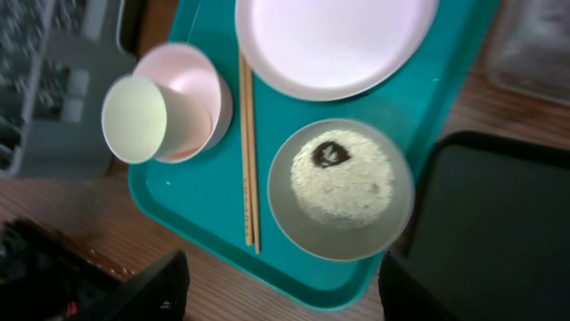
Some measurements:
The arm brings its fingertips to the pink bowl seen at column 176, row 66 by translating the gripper 120 mm to the left, 32 mm up and 262 mm forward.
